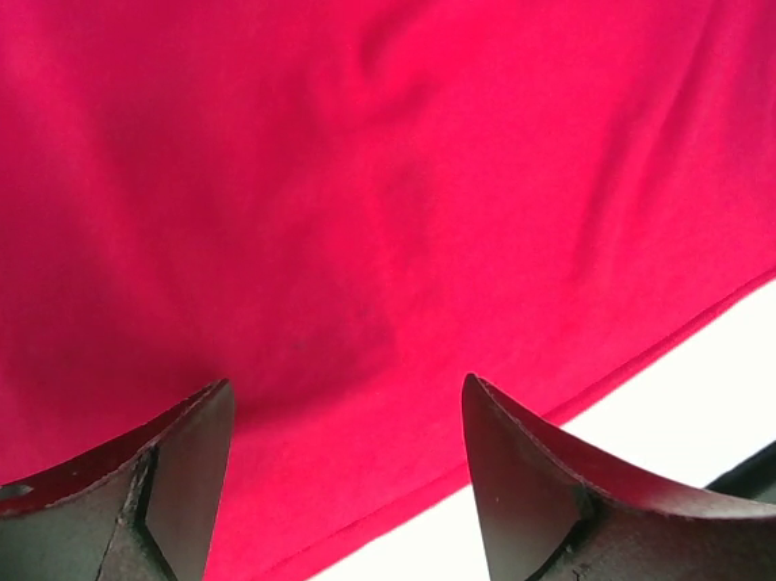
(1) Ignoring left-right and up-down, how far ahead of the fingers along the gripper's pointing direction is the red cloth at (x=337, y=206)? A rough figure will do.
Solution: I'd say 40 mm.
